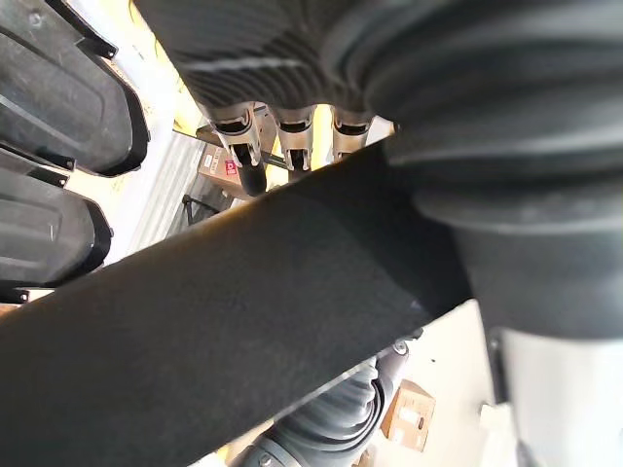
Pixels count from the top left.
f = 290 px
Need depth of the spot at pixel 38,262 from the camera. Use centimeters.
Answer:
31.8 centimeters
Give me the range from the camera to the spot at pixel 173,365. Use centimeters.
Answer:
8.2 centimeters
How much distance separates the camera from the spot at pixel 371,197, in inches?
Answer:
3.4 inches
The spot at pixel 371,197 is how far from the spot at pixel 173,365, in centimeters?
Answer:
7.4 centimeters
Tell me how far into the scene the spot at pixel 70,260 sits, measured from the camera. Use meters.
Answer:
0.364 meters
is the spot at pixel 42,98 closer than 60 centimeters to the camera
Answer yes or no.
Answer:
Yes
